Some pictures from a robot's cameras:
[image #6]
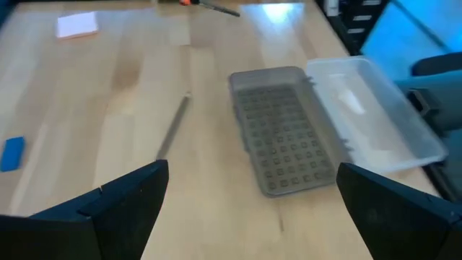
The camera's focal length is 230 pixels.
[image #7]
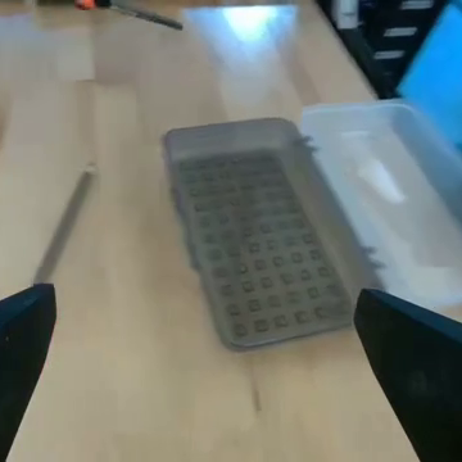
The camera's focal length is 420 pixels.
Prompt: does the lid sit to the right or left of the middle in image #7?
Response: right

